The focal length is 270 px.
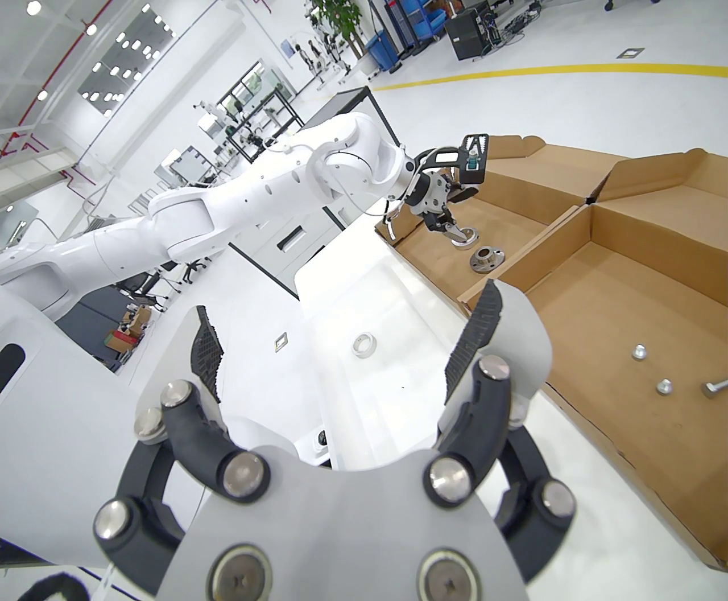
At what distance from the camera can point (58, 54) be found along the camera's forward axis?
363.3 centimetres

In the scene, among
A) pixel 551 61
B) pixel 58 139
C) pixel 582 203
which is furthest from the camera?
pixel 58 139

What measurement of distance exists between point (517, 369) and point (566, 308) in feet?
1.19

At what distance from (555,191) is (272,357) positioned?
182.9 centimetres

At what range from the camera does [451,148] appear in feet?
1.31

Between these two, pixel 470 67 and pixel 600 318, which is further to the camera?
pixel 470 67

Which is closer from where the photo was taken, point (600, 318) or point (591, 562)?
point (591, 562)

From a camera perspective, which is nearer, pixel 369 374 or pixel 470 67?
pixel 369 374

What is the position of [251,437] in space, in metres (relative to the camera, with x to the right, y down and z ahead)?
(-0.156, 0.237, 0.444)

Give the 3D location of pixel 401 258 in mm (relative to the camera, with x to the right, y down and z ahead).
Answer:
(116, -75, 601)

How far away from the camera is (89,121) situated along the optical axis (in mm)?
4495

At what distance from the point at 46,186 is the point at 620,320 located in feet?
23.96

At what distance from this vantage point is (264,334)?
215.4 centimetres

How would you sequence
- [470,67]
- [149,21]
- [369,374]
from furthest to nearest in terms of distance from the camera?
[149,21] → [470,67] → [369,374]

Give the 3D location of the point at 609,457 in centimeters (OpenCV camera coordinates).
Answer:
(24.4, 15.2, 22.7)

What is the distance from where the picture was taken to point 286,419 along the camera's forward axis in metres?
1.47

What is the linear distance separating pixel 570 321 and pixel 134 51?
6.64 meters

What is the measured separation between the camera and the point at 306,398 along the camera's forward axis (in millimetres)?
1463

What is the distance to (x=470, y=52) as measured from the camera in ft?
9.32

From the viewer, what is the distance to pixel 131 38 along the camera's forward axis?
13.228 feet

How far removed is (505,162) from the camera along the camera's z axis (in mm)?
571

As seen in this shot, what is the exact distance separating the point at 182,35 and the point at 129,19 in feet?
2.53

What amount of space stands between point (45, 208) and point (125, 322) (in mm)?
2900
